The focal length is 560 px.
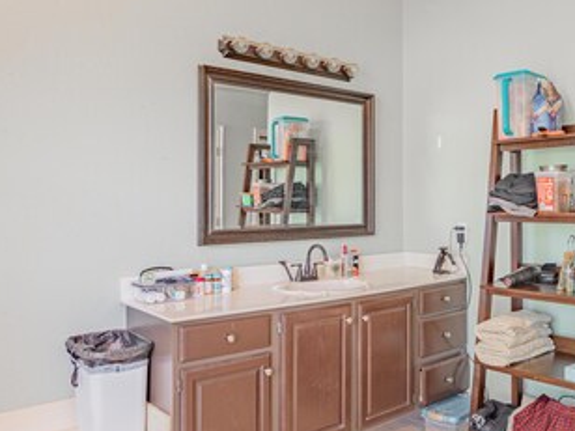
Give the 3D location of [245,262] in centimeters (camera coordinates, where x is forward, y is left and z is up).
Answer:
(335, 22, -27)

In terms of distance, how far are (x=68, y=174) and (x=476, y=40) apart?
2488 millimetres

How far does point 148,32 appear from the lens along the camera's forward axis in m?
3.01

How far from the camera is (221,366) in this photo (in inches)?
102

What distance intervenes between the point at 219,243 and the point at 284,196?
0.50 meters

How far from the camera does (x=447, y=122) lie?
366 centimetres

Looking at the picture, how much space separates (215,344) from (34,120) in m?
1.30

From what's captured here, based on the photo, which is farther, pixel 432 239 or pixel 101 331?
pixel 432 239

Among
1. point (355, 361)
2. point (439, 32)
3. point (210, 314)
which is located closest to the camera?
point (210, 314)

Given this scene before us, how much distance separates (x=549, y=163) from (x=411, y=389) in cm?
154

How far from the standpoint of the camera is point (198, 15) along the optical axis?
3160mm

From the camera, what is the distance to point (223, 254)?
10.8 ft

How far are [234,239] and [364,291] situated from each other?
0.81 m

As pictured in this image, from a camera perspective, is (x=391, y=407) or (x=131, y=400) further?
(x=391, y=407)

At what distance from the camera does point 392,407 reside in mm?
3176

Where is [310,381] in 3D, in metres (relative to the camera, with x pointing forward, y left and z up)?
(2.87, -0.13, -0.84)

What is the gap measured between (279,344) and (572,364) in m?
1.48

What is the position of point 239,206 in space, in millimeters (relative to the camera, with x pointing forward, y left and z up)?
(3299, 250, 57)

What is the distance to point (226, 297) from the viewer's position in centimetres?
298

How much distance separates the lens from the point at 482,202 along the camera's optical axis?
3.42 meters

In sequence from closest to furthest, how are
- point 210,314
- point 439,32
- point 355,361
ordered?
point 210,314, point 355,361, point 439,32

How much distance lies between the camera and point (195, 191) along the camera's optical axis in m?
3.17

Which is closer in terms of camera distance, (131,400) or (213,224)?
(131,400)
